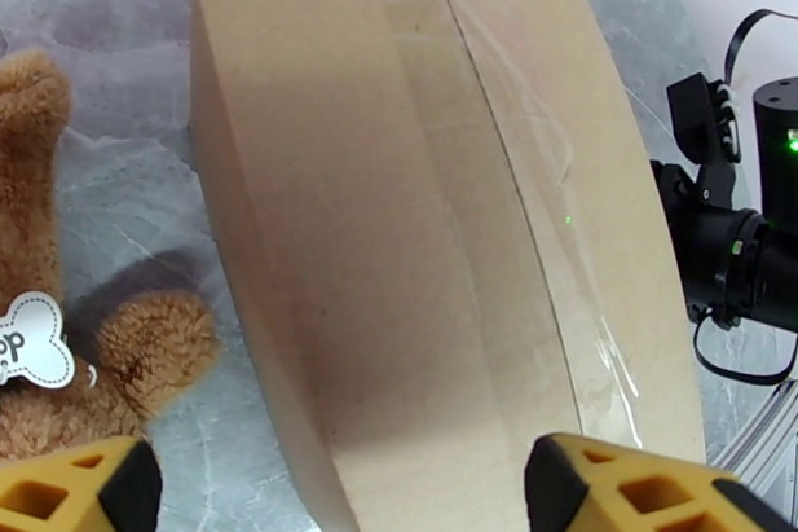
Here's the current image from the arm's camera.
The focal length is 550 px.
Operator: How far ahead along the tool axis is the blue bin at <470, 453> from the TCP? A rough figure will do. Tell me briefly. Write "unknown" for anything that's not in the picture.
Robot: unknown
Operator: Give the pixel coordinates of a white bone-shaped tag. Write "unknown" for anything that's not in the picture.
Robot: <0, 350>
